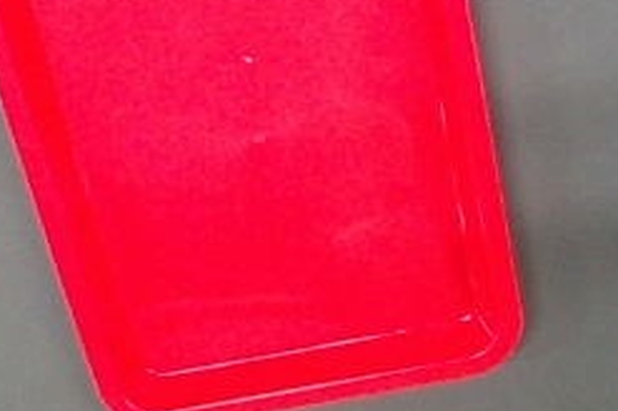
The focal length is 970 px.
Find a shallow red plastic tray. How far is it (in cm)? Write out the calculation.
Location: (228, 33)
Edges: (32, 181), (479, 71)
Apparent size = sqrt((479 - 32)^2 + (181 - 71)^2) = 460 px
Real size: about 26.4 cm
Distance = focal length * real size / apparent size = 970 * 26.4 / 460 = 55.7 cm
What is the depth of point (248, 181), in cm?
58.1
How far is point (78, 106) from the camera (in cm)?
57.0
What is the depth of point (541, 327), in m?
0.607
